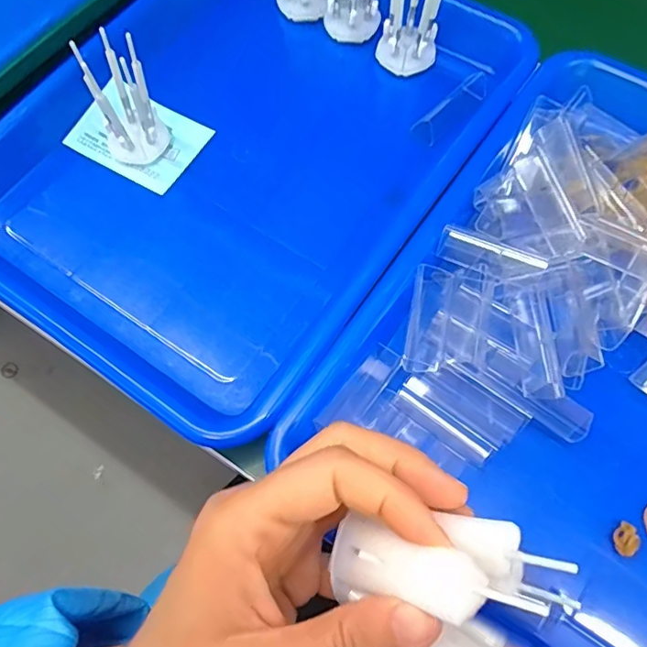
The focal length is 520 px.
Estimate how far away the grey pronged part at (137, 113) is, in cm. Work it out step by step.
Edges: (99, 28), (154, 163)
True span: about 8.6 cm
Apparent span = sqrt((154 - 99)^2 + (163 - 28)^2) = 146 px
Distance from the camera = focal length * true span / apparent span = 520 * 8.6 / 146 = 30.6 cm
